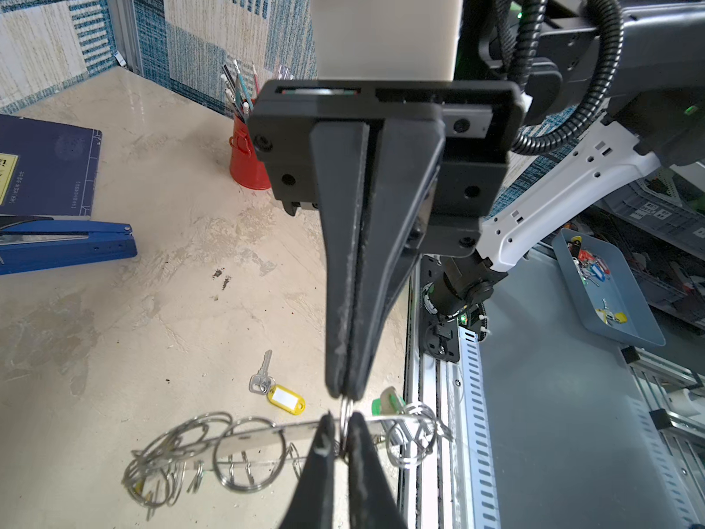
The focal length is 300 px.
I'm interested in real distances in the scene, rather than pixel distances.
How far does the spot at pixel column 576, row 189 sit from the spot at pixel column 417, row 122?
Answer:
Around 350 millimetres
Depth to the spot at pixel column 540, row 478, please.
Answer:
Around 446 millimetres
Is it more than 200 millimetres from the camera to the spot at pixel column 417, row 122? Reply YES or NO.
Answer:
NO
How much farther from the viewer is the spot at pixel column 551, row 334 than the spot at pixel column 576, row 189?
Answer:
Around 280 millimetres
Quick one: depth of the spot at pixel column 667, row 472?
Answer:
Around 543 millimetres
Compute the norm of the vector from the spot at pixel column 667, row 472 to the spot at pixel column 540, row 478.
Answer:
Around 291 millimetres
what's the real distance the spot at pixel column 551, row 334 to the spot at pixel column 58, row 366
Answer:
Around 791 millimetres
